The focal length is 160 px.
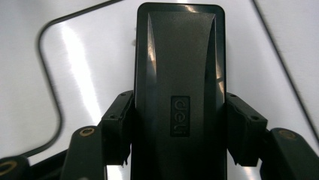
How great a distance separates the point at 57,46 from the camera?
0.383ft

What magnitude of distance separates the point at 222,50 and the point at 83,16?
3.98 inches

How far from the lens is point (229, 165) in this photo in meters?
0.105

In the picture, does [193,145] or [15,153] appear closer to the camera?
[193,145]

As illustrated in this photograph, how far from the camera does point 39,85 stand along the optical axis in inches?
4.57

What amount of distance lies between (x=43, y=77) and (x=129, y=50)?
65 mm

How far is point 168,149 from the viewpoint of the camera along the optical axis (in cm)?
7.3

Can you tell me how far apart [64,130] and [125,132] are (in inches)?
2.74

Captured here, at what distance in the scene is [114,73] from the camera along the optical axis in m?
0.115

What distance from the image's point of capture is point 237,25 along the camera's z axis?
12.1 centimetres

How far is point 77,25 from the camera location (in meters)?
0.119

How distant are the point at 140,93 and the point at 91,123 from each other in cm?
5.4

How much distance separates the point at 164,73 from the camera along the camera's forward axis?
0.078 meters

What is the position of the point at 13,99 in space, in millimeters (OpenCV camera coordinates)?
(-103, 7, 115)

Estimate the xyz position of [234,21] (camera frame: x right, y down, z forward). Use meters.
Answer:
(0.056, -0.051, 0.122)

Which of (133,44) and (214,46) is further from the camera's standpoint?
(133,44)
